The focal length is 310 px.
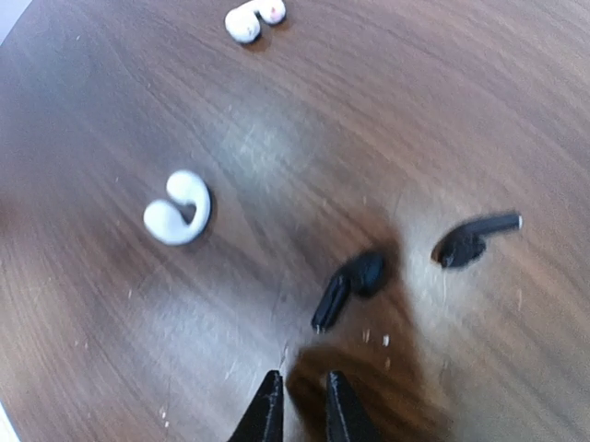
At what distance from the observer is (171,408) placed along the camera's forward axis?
0.356ft

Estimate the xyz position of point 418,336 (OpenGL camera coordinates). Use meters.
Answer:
(0.038, -0.038, -0.091)

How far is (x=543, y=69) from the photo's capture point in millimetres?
92

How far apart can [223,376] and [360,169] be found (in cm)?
9.1

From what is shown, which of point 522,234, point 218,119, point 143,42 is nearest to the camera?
point 522,234

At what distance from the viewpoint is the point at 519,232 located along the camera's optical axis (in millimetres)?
87

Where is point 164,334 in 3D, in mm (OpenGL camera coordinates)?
(-55, -48, -115)

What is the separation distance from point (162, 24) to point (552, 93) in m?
0.207

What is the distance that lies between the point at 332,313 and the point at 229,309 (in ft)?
0.125

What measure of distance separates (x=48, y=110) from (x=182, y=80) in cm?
14.2

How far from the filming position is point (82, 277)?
13.3cm

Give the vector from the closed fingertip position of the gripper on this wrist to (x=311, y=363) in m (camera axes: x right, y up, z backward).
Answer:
(0.002, 0.006, -0.006)

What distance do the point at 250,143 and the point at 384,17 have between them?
82mm

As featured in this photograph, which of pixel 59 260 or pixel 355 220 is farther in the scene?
pixel 59 260

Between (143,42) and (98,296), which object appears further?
(143,42)

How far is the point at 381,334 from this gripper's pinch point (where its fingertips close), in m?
0.030

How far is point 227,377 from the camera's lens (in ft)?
0.344

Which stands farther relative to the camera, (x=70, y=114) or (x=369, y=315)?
(x=70, y=114)

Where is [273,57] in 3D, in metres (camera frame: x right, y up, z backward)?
(-0.011, 0.071, -0.124)

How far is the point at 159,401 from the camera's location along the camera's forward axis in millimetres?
110

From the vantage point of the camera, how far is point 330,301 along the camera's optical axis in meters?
0.098

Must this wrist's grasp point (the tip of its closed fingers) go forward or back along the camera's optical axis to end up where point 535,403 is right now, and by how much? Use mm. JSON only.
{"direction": "back", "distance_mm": 18}

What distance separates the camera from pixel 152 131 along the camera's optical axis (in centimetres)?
13.5

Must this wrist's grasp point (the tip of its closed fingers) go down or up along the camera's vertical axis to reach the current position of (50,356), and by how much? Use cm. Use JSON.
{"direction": "down", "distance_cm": 2.9}

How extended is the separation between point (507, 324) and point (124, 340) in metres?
0.153

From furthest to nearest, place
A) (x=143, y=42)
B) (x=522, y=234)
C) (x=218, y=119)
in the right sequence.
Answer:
(x=143, y=42) → (x=218, y=119) → (x=522, y=234)

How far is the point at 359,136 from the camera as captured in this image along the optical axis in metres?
0.108
